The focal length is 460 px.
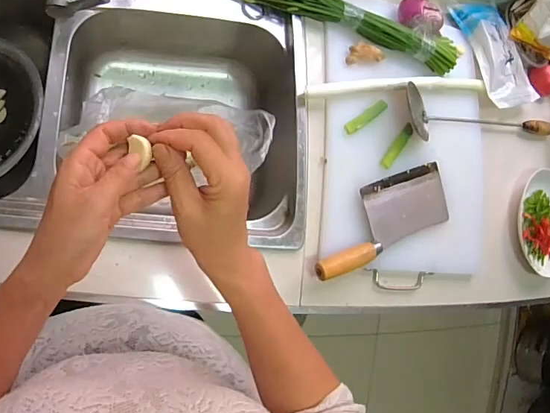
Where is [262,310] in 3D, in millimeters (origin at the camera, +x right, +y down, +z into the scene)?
(-8, 86, 378)

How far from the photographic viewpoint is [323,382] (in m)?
0.408

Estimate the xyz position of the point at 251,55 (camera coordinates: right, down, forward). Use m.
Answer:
(-0.031, -0.252, 0.749)

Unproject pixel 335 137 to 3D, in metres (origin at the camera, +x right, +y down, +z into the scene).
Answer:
(0.091, -0.099, 0.669)

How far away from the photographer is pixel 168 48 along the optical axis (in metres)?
0.754

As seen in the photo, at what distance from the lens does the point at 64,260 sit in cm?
29.5

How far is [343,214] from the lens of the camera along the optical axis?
65.2 cm

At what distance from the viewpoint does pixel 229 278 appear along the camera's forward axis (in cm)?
36.8

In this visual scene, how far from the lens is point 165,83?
781 mm

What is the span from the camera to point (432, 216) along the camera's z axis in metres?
0.708

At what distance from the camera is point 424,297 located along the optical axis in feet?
2.315

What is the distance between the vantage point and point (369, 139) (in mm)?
679
